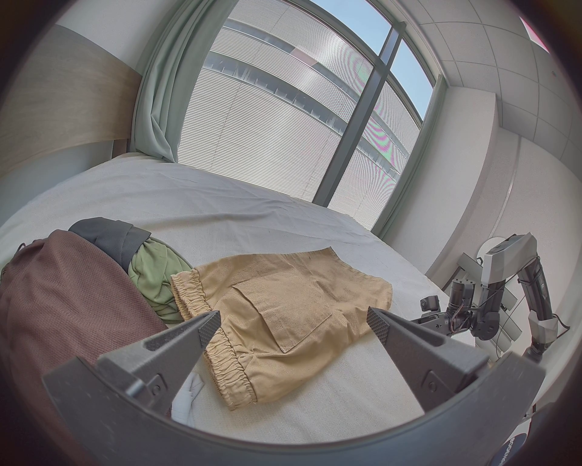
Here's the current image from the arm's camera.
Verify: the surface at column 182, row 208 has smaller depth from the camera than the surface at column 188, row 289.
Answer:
No.
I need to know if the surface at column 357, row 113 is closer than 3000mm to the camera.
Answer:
Yes.
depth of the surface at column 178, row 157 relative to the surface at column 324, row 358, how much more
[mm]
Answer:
659
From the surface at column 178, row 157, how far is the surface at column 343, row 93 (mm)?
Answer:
1461
